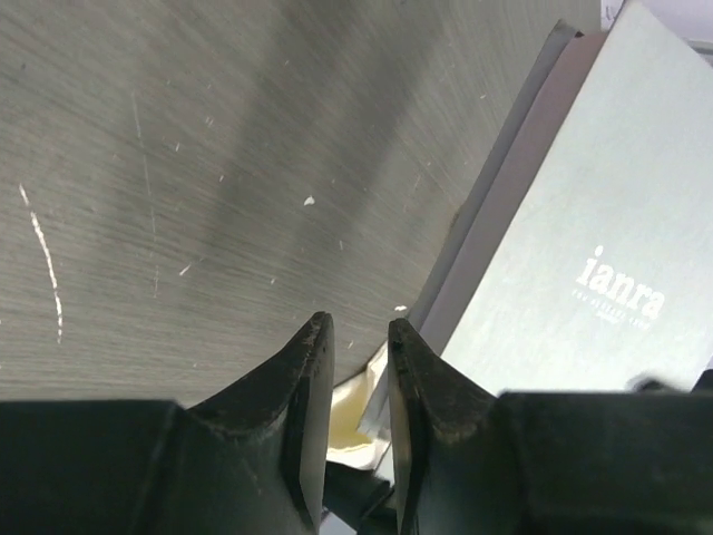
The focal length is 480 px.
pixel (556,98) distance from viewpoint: 19.4 cm
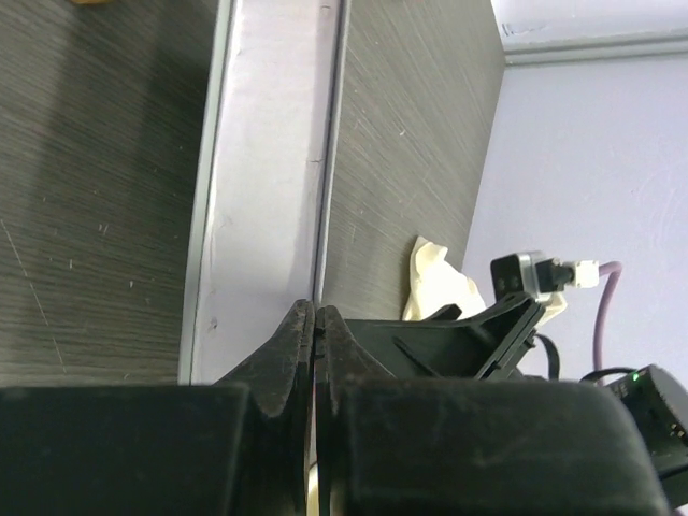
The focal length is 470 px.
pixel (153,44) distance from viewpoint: 22.7 cm
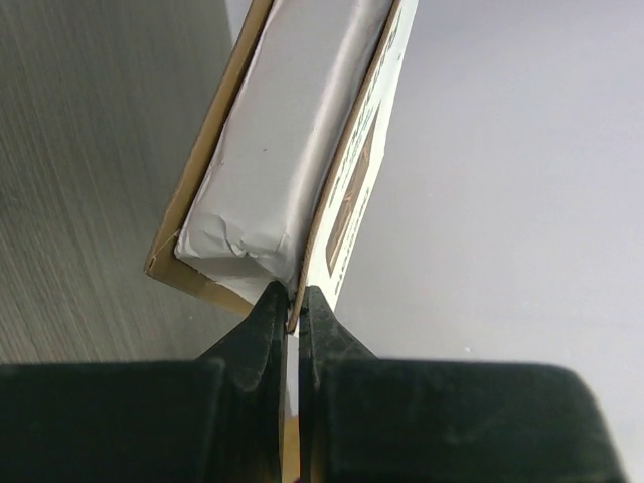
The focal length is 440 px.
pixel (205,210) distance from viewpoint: 11.9 cm
